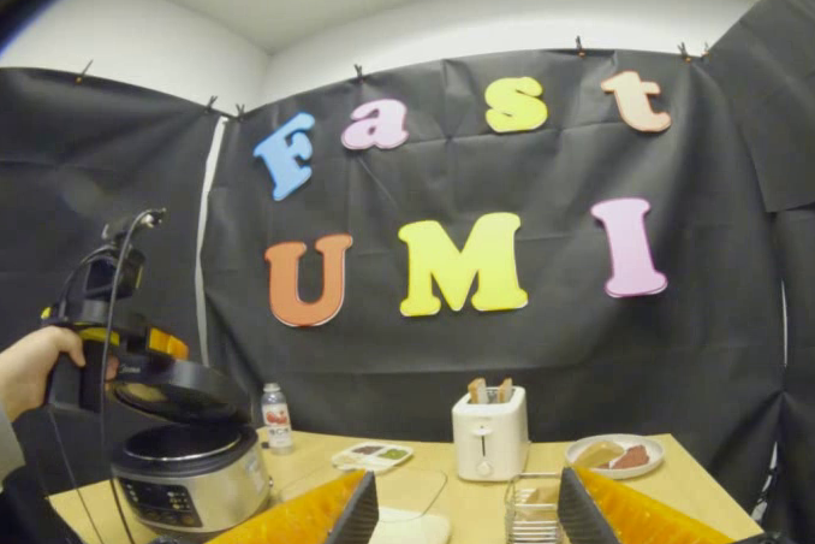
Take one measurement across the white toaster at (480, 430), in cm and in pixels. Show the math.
True span ≈ 13.8 cm
Edge pixels: (452, 430), (527, 430)
Span in pixels = 527 − 452 = 75 px
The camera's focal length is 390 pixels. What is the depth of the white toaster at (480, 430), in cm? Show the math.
Depth = focal length × true span ÷ span in pixels = 390 × 13.8 ÷ 75 = 71.8 cm
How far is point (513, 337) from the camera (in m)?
1.009
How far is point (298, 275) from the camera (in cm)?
114.0
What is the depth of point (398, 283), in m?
1.086
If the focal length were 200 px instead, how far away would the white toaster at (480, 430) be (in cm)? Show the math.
Depth = focal length × true span ÷ span in pixels = 200 × 13.8 ÷ 75 = 36.8 cm
